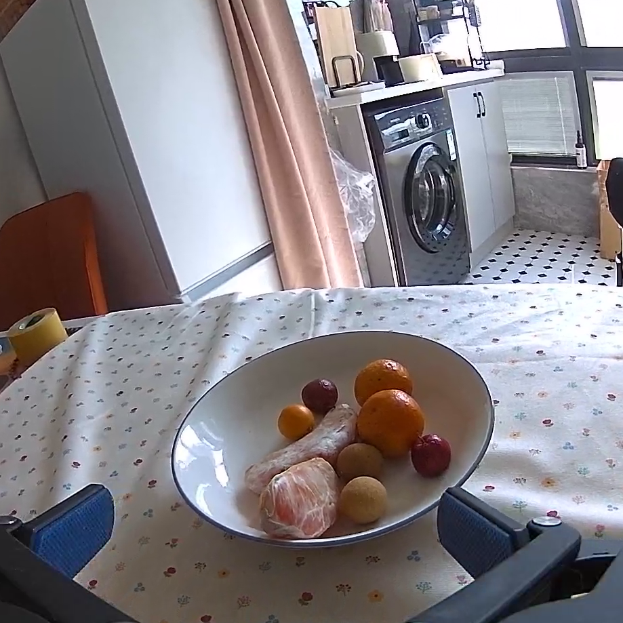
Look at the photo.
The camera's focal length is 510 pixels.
Left/right direction to push the white bowl at 230,430 to the dark red fruit at 429,454: right.
As the camera sees it, getting the white bowl at 230,430 to the small orange fruit at 392,421 takes a move of 10 centimeters to the right, 1 centimeter up and 7 centimeters back.
